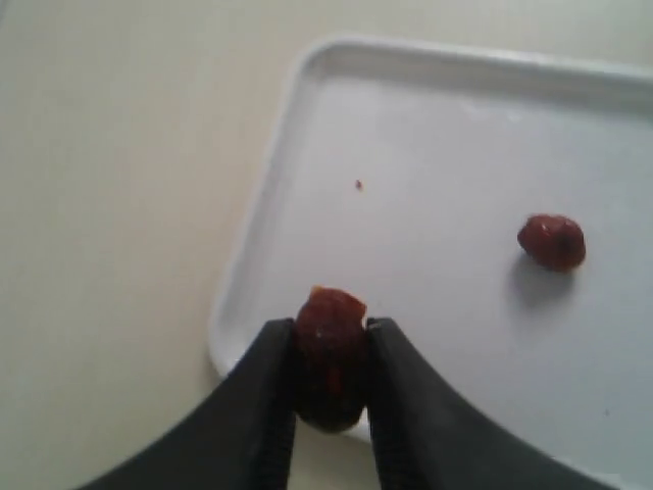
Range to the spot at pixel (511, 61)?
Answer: About 26.4 cm.
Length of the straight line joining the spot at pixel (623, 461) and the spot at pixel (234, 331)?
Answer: About 17.5 cm.
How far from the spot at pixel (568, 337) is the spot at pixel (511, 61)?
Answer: About 14.1 cm.
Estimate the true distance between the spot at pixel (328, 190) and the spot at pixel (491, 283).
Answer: About 9.4 cm.
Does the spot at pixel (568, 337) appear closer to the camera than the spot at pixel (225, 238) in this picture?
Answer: Yes.
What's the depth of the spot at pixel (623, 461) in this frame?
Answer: About 20.2 cm.
